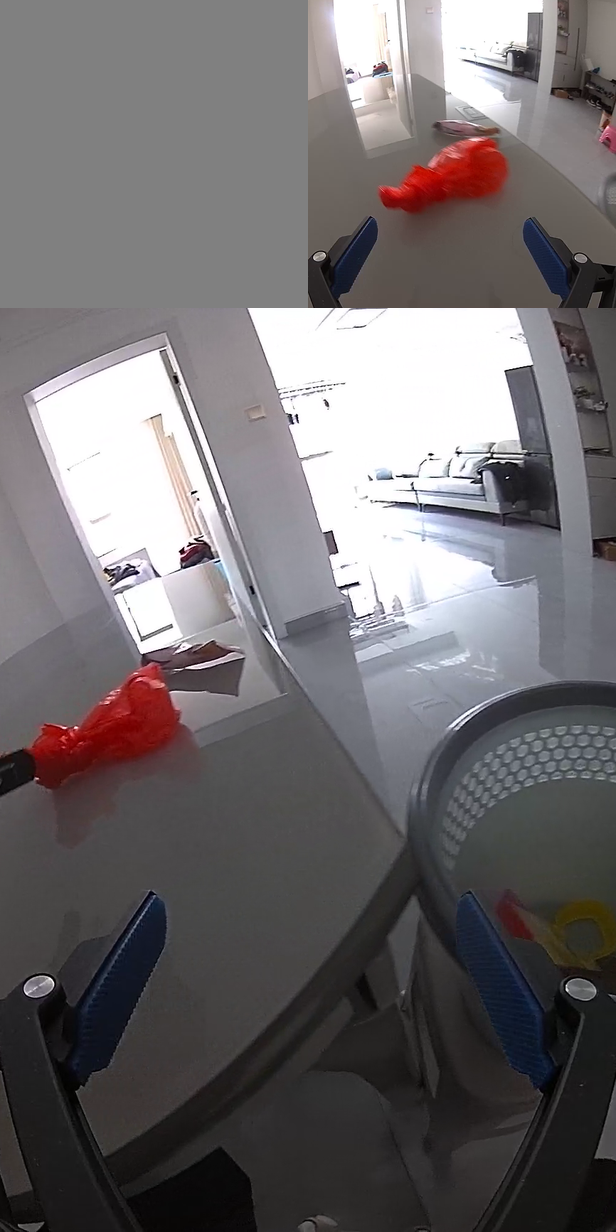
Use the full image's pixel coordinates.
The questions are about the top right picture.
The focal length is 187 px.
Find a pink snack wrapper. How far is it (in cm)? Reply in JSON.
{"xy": [466, 127], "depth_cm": 32.9}
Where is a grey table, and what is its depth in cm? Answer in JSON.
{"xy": [420, 267], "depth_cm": 16.6}
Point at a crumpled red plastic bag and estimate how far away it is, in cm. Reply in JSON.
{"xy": [450, 173], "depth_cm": 22.4}
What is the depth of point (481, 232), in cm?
19.7
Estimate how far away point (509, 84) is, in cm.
341.1
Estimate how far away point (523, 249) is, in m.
0.175
